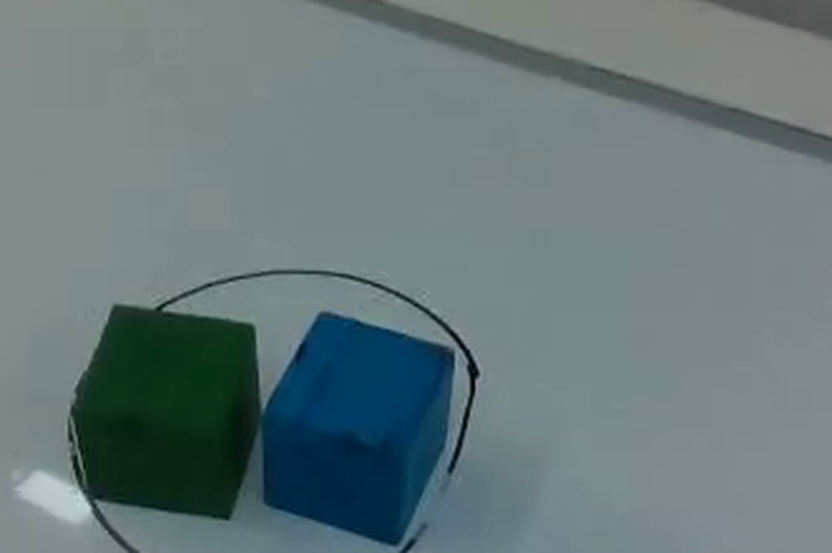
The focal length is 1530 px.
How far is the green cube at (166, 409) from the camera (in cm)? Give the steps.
Actual size ≈ 6.6 cm
Edges: (150, 507), (182, 316)
Size in the image = √((182 − 150)² + (507 − 316)²) = 194 px
Depth = focal length × actual size ÷ size in the image = 1530 × 6.6 ÷ 194 = 52.1 cm
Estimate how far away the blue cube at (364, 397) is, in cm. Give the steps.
Actual size ≈ 6.8 cm
Edges: (325, 521), (386, 329)
Size in the image = √((386 − 325)² + (521 − 329)²) = 201 px
Depth = focal length × actual size ÷ size in the image = 1530 × 6.8 ÷ 201 = 51.8 cm
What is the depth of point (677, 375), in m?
0.567
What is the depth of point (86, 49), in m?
0.718
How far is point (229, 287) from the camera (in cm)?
60.2
